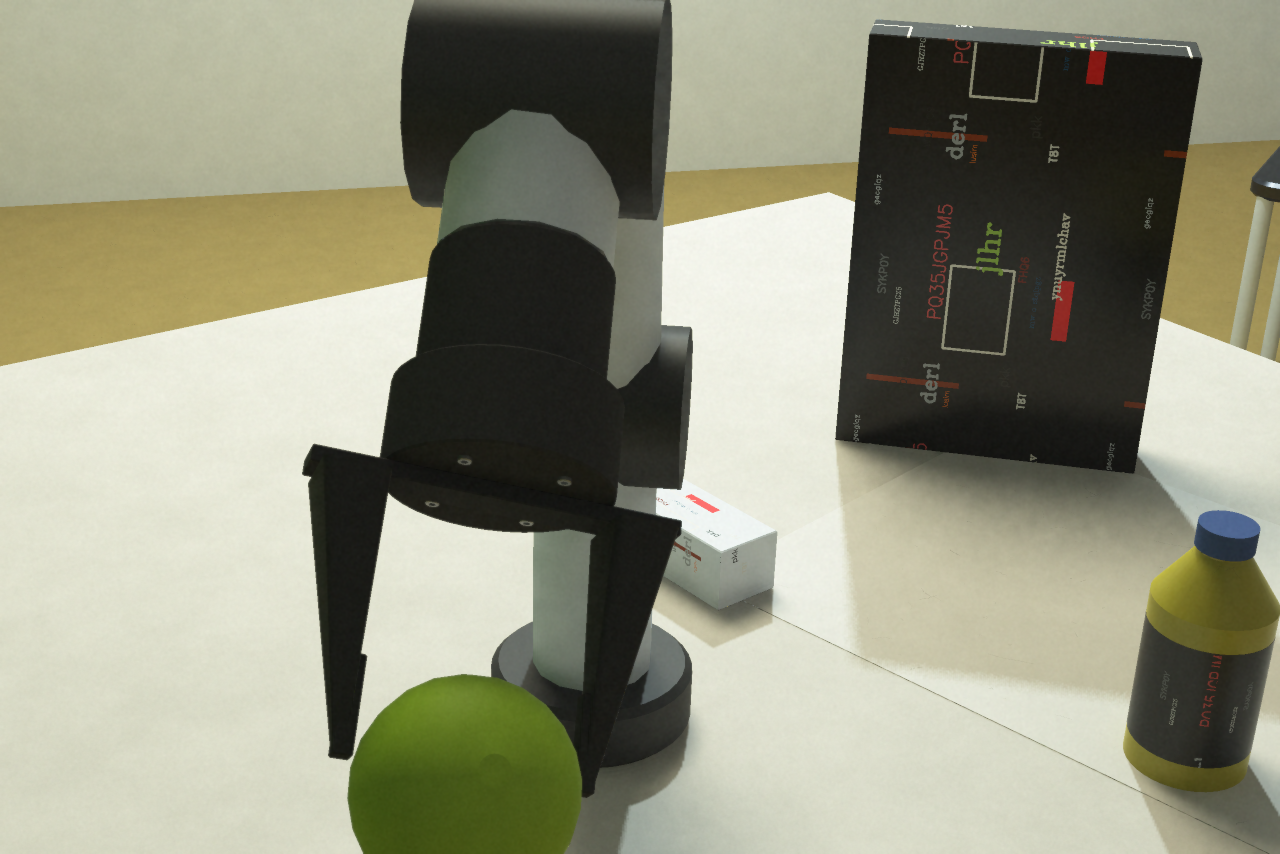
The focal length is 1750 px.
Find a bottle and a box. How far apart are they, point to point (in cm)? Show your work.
Bottle: pixel (1203, 660), depth ≈ 87.3 cm
Box: pixel (1012, 240), depth ≈ 119.3 cm
Difference across the image ≈ 24.5 cm
Depth difference = 119.3 - 87.3 = 32.0 cm
Distance = √(difference across the image² + depth difference²) = √(24.5² + 32.0²) = 40.3 cm
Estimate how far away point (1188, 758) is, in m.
0.897
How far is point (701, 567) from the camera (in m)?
1.057
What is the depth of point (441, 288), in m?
0.592
